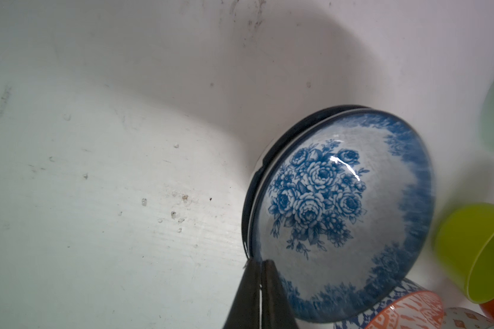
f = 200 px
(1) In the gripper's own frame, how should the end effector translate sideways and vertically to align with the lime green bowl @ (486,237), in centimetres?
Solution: It's 22.7 cm to the right and 7.2 cm down in the gripper's frame.
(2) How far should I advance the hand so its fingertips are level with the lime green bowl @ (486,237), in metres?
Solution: 0.083 m ahead.
